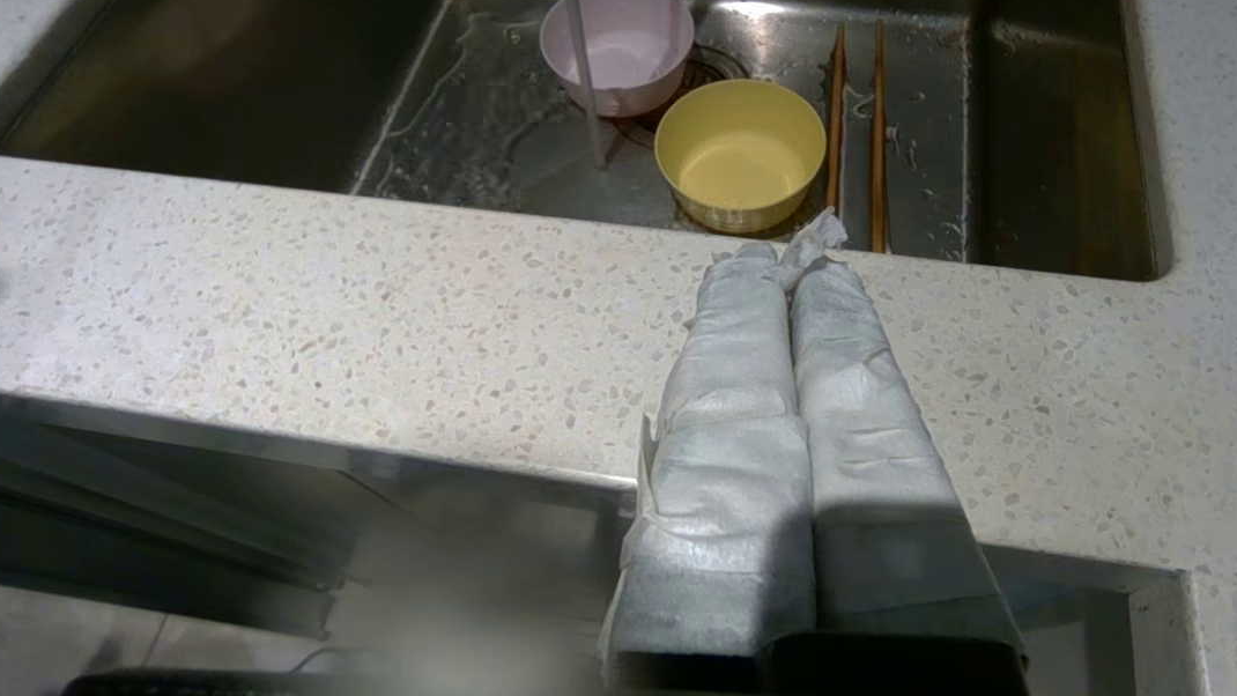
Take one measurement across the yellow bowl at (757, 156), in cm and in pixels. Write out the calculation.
True size: about 12.4 cm
Endpoints: (656, 156), (823, 156)
Apparent size = 823 - 656 = 167 px
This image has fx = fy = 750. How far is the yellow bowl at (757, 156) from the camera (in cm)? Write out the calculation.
Depth = focal length * true size / apparent size = 750 * 12.4 / 167 = 55.7 cm
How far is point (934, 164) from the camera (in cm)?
55.8
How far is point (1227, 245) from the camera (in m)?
0.28
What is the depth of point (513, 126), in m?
0.63
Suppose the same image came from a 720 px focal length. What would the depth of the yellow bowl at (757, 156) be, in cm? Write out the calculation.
Depth = focal length * true size / apparent size = 720 * 12.4 / 167 = 53.5 cm
